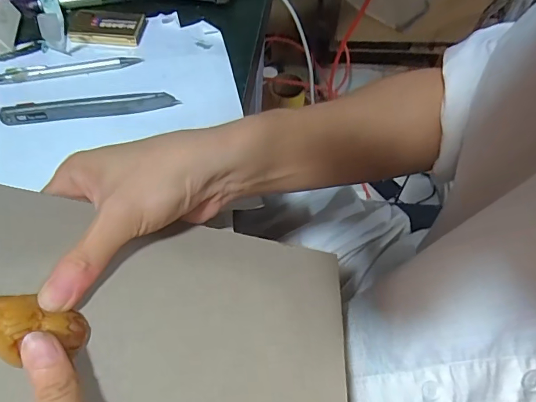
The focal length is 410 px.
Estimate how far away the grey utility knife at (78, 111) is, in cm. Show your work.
Edges: (0, 117), (177, 100)
Physical size across the line of sight ≈ 14.8 cm
Size in pixels = √((177 - 0)² + (117 - 100)²) = 178 px
Depth = focal length · physical size / size in pixels = 410 · 14.8 / 178 = 34.1 cm
